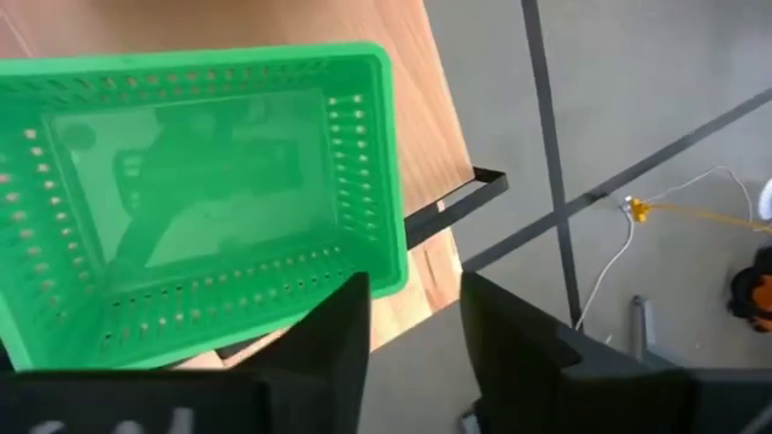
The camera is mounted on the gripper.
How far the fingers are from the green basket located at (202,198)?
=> 15.7 centimeters
